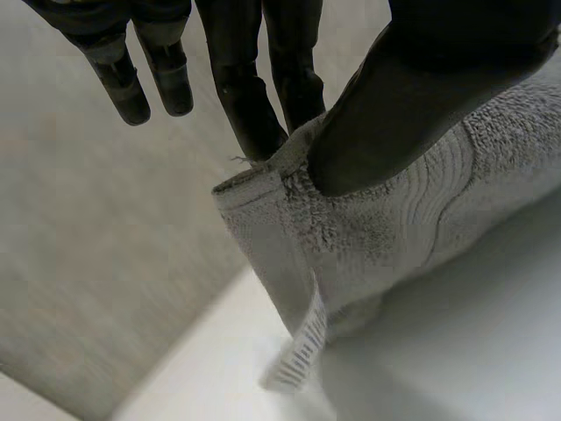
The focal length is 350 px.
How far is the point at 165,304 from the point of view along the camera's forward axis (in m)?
0.634

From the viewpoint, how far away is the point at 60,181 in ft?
1.832

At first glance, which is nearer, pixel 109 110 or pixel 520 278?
pixel 520 278

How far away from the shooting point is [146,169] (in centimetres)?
61.0

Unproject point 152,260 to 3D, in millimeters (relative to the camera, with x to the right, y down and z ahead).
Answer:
(-234, 86, 622)

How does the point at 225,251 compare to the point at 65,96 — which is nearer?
the point at 65,96

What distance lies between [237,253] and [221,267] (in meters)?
0.041

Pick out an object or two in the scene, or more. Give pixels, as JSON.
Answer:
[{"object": "small label", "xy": [298, 355]}]

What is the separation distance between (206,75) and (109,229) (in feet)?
1.081

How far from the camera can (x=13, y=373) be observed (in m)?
0.546

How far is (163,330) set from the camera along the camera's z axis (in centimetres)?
63.5

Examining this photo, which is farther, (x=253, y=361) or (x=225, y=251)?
(x=225, y=251)

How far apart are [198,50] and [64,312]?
1.697ft

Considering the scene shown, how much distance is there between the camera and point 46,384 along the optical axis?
0.565 meters

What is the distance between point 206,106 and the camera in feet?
2.121

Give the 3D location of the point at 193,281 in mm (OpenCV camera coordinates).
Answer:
(-167, 130, 652)

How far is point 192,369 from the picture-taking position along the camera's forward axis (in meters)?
0.498

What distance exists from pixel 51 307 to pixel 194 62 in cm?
49.1
